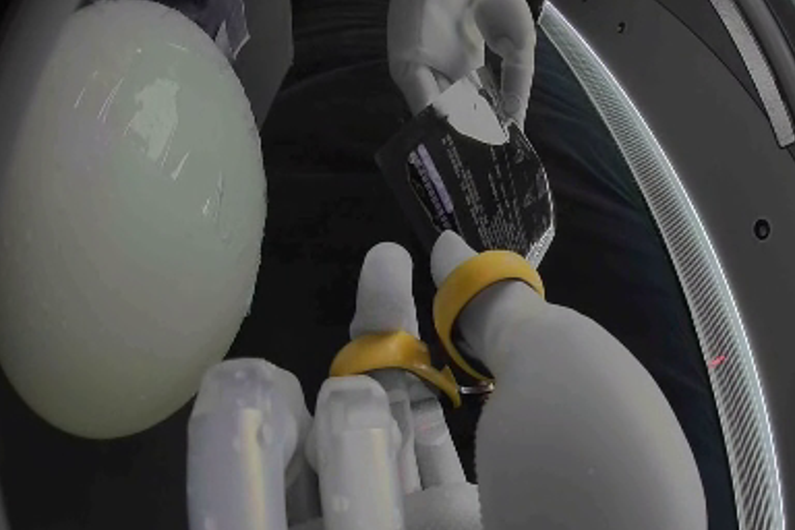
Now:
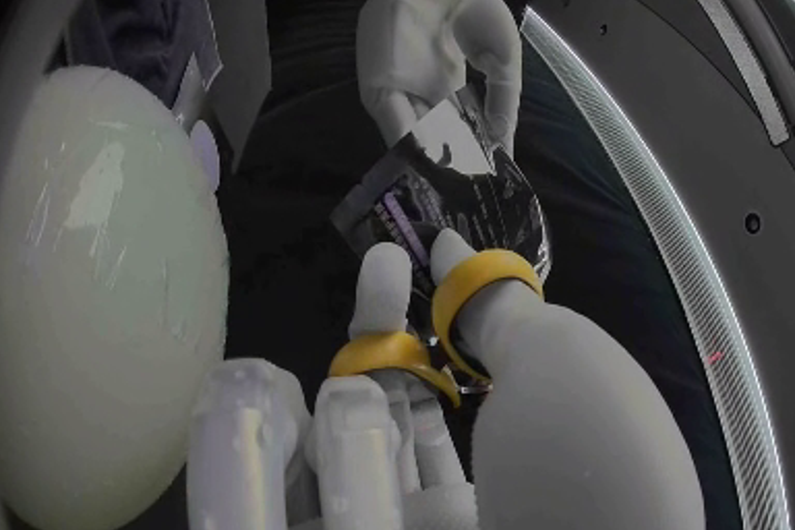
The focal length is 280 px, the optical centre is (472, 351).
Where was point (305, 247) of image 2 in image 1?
[318, 221]
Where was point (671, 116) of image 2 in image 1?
[684, 117]
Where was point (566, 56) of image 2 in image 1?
[582, 51]
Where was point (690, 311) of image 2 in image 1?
[695, 311]
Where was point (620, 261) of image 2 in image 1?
[627, 256]
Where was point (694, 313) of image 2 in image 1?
[699, 314]
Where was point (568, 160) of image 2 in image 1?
[580, 153]
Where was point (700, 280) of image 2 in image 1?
[707, 281]
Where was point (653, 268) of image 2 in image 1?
[660, 265]
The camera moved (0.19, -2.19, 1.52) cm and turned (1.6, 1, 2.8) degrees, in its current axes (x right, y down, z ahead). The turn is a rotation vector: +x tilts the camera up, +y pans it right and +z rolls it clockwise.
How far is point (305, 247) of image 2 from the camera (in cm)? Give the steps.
Same point in image 1: (318, 221)
Lens distortion: too large to triangulate
Depth by eye ≈ 63.9 cm
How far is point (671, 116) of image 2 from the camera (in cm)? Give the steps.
Same point in image 1: (684, 117)
Lens distortion: too large to triangulate
Depth by eye ≈ 103.0 cm
